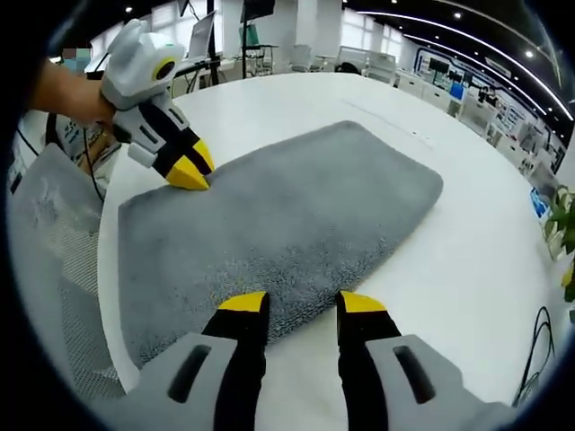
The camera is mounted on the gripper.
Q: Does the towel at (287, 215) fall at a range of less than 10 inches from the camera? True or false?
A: true
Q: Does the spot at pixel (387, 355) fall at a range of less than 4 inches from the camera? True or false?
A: true
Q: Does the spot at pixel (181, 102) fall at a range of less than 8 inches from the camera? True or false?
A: false
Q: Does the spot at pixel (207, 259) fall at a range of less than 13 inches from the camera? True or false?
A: true
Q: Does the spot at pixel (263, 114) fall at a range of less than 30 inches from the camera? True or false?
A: true
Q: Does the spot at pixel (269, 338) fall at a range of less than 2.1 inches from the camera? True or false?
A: false
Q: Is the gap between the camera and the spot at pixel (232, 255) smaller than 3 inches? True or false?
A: false
